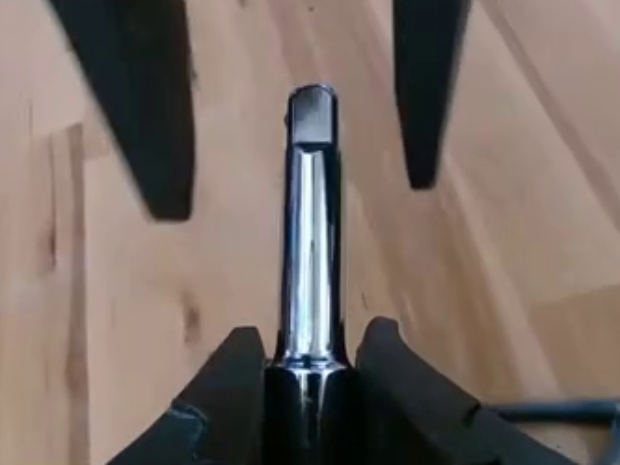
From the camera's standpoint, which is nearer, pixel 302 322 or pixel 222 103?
pixel 302 322

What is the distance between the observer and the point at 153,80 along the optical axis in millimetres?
108

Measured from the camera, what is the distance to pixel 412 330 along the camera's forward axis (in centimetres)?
23.3

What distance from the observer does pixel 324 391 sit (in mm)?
92

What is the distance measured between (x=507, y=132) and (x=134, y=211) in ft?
0.579

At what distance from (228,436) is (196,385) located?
0.049 feet

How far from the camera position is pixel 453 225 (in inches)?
9.93

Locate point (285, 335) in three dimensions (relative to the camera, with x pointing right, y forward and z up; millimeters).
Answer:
(-4, 98, -17)

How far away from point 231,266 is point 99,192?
3.63 inches

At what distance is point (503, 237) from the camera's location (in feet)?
0.804

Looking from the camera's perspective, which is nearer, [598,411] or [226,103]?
[598,411]

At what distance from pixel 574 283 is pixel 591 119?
0.255ft

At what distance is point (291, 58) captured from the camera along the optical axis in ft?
1.066

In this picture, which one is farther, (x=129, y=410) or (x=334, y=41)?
(x=334, y=41)

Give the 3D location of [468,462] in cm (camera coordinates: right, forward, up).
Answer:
(1.6, 6.2, -2.4)

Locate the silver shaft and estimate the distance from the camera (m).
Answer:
(304, 192), 0.107 m

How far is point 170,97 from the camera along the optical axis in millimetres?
112

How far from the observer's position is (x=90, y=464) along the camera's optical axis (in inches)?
9.11
